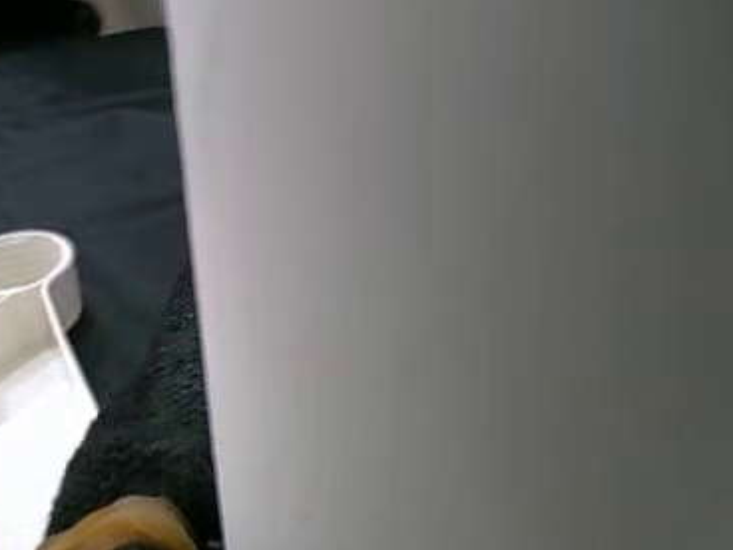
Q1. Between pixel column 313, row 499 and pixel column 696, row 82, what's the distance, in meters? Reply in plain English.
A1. I get 0.040 meters.

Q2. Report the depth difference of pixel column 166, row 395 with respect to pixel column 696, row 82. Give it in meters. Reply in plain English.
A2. It's 0.027 meters farther away.

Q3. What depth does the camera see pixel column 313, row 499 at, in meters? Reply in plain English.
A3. Estimated at 0.062 meters.

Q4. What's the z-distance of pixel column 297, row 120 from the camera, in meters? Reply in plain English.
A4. Maybe 0.048 meters.

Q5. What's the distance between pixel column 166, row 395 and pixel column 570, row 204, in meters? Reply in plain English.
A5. 0.040 meters

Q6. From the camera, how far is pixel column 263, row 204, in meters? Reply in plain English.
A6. The camera is 0.053 meters from pixel column 263, row 204.

